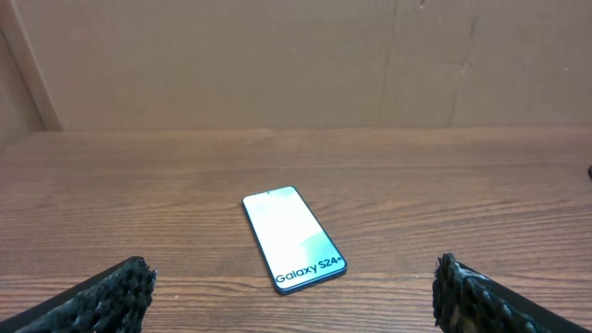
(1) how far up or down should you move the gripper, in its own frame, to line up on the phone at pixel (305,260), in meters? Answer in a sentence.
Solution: For the arm to point straight at the phone at pixel (305,260), its up/down shift in gripper coordinates is 0.147 m down.
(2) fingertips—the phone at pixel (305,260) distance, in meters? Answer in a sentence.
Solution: Right now, the phone at pixel (305,260) is 0.218 m from the gripper tips.
